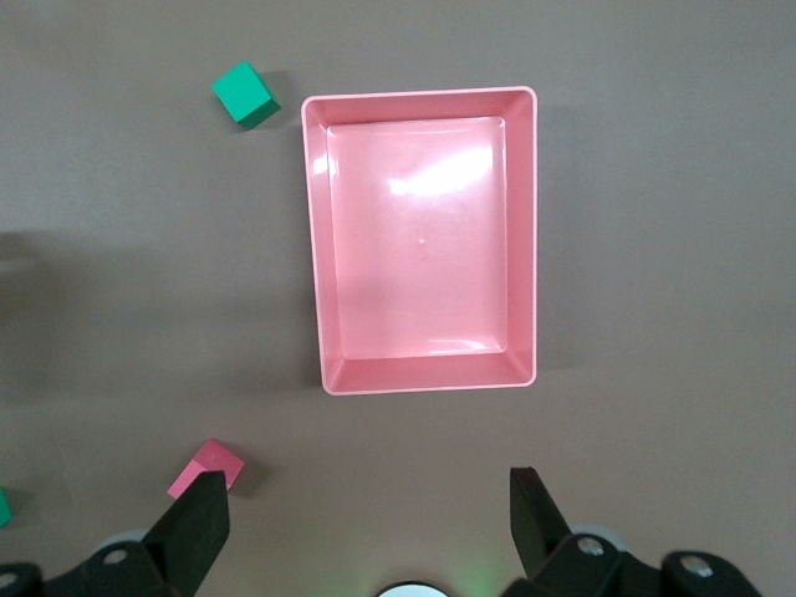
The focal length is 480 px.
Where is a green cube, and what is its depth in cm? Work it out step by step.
Pixel: (244, 93)
Edges: (227, 108), (264, 83)
Size in pixels = √((264 - 227)² + (108 - 83)²) = 45 px
True size ≈ 5.0 cm
Distance = focal length × true size / size in pixels = 480 × 5.0 / 45 = 53.3 cm
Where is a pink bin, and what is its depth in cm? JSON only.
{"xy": [421, 179], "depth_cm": 59.9}
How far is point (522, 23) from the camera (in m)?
0.565
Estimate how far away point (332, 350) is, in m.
0.586
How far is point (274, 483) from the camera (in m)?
0.677
